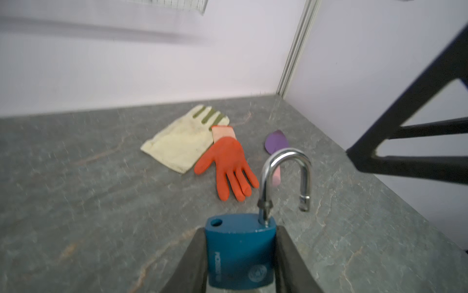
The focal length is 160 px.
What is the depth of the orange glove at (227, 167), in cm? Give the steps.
Physical size ≈ 14.8 cm
Edges: (208, 148), (251, 192)
Size in pixels = sqrt((251 - 208)^2 + (192 - 148)^2) = 62 px
Depth = focal length * physical size / size in pixels = 160 * 14.8 / 62 = 38.2 cm
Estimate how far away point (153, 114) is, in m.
0.50
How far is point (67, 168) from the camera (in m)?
0.33
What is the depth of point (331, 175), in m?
0.45
